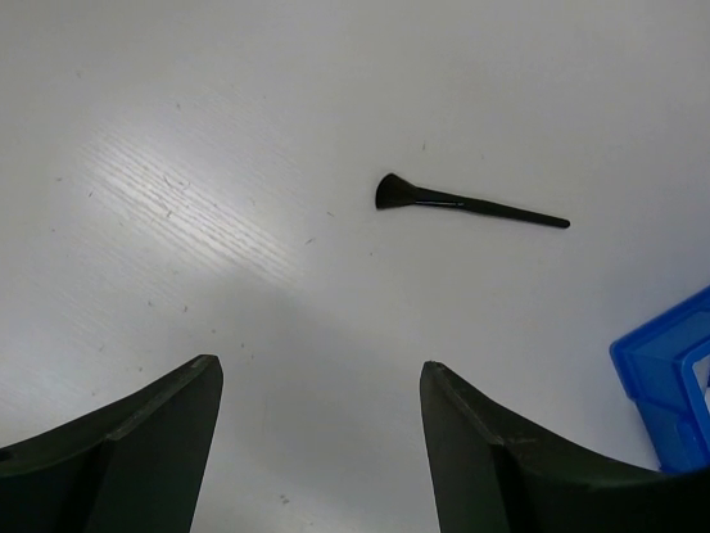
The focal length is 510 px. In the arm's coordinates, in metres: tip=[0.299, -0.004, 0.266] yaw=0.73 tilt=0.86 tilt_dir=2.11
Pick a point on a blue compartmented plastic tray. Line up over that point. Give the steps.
Blue compartmented plastic tray: at (655, 356)
Going straight down, the gripper lands at: (261, 319)
Error right in the picture ≈ 0.312 m
Error up in the picture ≈ -0.027 m
Picture right, in the arm's axes = (cos(yaw), sin(yaw)) = (cos(0.73), sin(0.73)) = (0.745, 0.667)
Picture up, in the arm's axes = (-sin(yaw), cos(yaw)) = (-0.667, 0.745)
Move = error right · picture right + error up · picture up = 0.312 · (0.745, 0.667) + (-0.027) · (-0.667, 0.745) = (0.250, 0.188) m
Target = tip + move = (0.299, -0.004) + (0.250, 0.188) = (0.549, 0.184) m
Length of the move = √(0.250² + 0.188²) = 0.313 m
Lined up already (within 0.02 m)? 0.313 ≥ 0.02, so no
